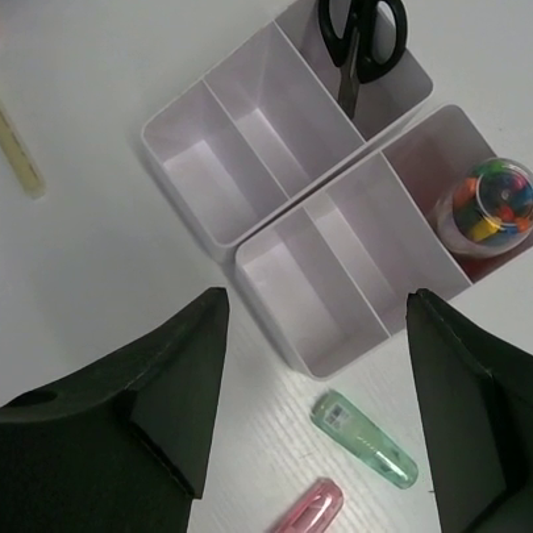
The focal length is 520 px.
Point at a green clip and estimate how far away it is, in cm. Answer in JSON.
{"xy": [365, 440], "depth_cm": 35.5}
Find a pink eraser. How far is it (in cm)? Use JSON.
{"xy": [305, 509], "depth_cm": 34.2}
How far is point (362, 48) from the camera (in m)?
0.308
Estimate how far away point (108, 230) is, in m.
0.365
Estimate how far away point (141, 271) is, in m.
0.363
